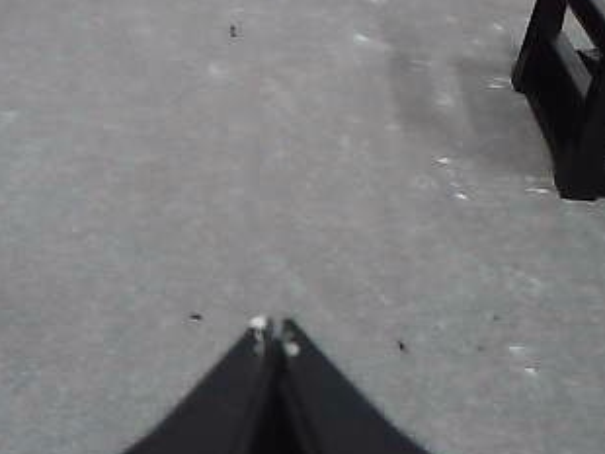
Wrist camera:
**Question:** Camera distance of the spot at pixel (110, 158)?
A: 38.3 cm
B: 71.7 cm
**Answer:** A

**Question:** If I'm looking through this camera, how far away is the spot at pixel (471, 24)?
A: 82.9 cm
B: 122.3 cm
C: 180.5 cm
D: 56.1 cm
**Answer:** D

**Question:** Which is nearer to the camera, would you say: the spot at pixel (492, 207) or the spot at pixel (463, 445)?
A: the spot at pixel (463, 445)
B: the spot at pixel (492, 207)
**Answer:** A

